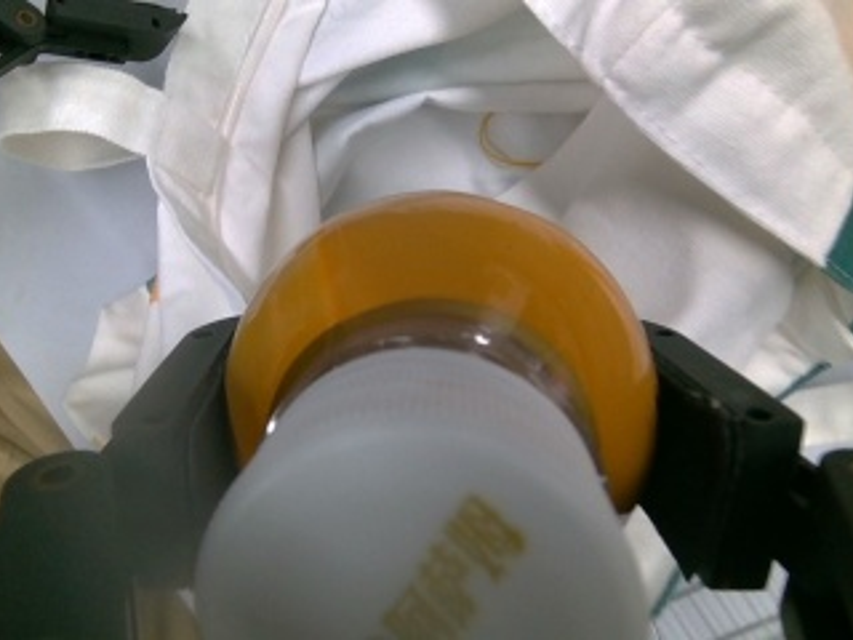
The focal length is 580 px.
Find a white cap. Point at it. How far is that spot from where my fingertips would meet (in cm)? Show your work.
Where the fingertips would meet: at (417, 363), depth ≈ 11.2 cm
White cap: at (414, 524), depth ≈ 5.2 cm
Forward = object depth − fingertip depth = 5.2 − 11.2 = -6.0 cm
Right of the fingertips ≈ -0.5 cm
Down from the fingertips ≈ 1.0 cm
Total distance = √(forward² + right² + down²) = √((-6.0)² + (-0.5)² + 1.0²) = 6.1 cm
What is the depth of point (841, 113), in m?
0.131
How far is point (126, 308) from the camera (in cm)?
27.2
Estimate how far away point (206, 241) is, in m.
0.188
